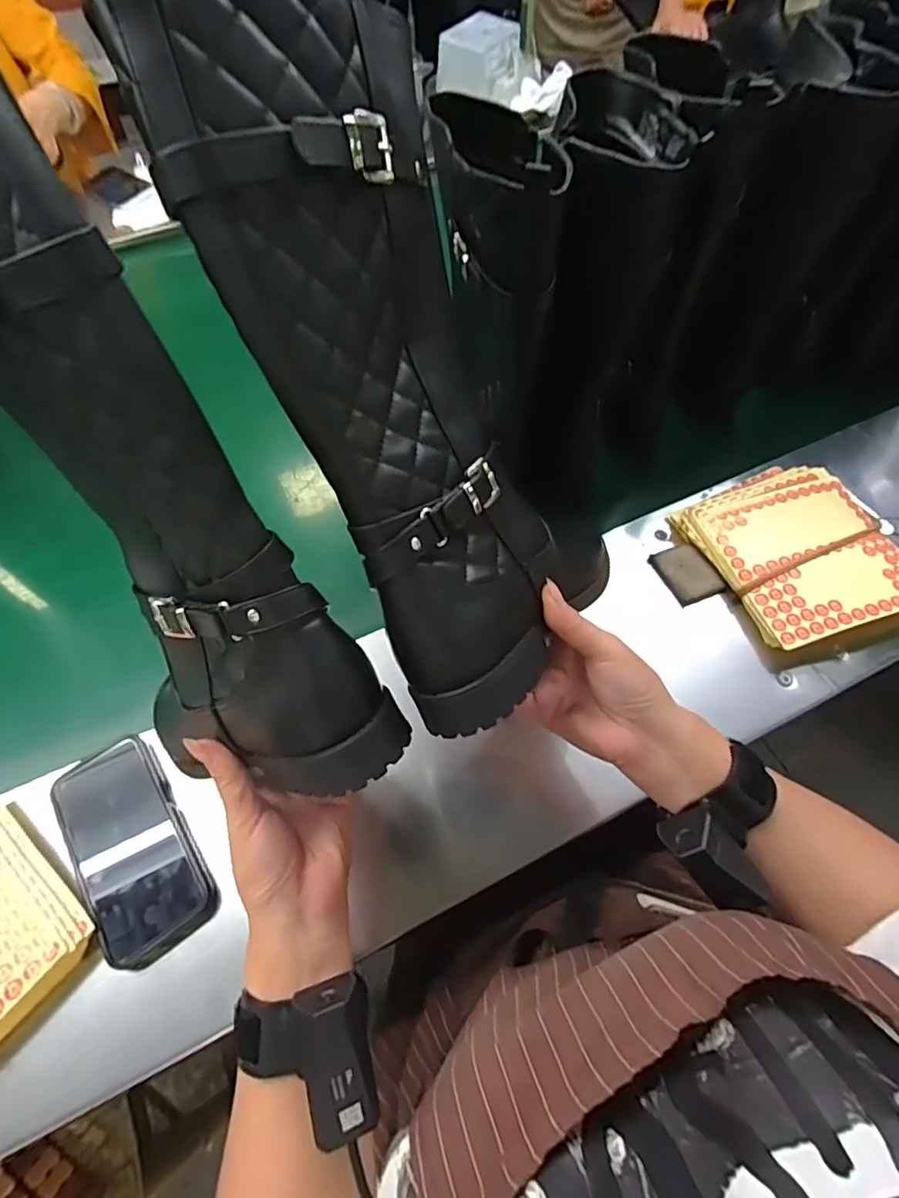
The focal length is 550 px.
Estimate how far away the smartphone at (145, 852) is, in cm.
43.6
